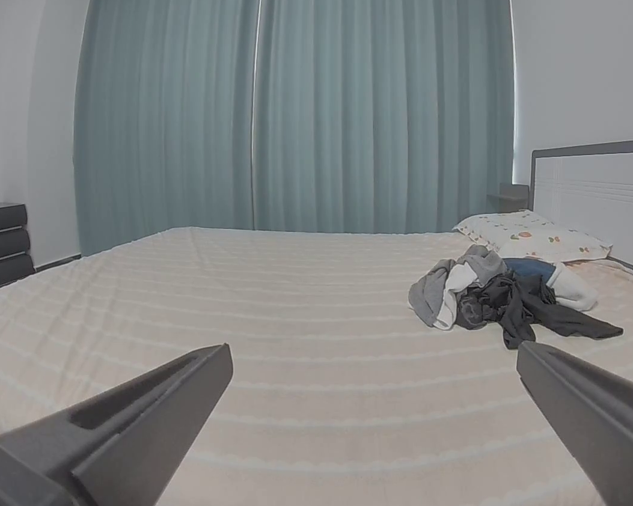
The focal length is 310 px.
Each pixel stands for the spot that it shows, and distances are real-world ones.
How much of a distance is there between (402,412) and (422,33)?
2.039m

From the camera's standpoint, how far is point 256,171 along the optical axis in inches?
77.98

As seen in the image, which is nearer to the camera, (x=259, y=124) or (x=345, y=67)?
(x=345, y=67)

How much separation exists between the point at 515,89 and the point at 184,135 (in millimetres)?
2249

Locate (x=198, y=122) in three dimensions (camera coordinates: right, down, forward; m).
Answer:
(-0.831, -0.854, 1.974)

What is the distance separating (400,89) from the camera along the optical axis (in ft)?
5.573

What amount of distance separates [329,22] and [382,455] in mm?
2142

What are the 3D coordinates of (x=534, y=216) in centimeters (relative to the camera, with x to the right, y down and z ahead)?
(110.0, -15.7, 134.4)

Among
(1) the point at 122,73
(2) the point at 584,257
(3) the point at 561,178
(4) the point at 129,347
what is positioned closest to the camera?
(4) the point at 129,347

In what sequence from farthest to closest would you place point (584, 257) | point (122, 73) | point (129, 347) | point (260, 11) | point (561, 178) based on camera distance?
point (122, 73), point (260, 11), point (561, 178), point (584, 257), point (129, 347)

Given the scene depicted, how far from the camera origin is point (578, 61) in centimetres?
88.3

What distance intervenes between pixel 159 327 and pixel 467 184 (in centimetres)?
182.1

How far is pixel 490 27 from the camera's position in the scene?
147.6cm

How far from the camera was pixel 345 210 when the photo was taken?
1.960 m

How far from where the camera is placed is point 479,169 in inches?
69.29

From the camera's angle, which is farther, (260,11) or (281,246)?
(260,11)

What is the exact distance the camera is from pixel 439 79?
164.1 centimetres

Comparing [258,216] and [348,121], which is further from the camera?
[258,216]

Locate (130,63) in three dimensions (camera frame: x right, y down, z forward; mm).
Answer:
(-1468, -1345, 1949)

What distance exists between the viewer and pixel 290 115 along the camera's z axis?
1.862 metres

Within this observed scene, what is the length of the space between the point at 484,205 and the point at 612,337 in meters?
1.512

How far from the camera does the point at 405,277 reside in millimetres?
955

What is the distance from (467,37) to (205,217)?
2137 mm
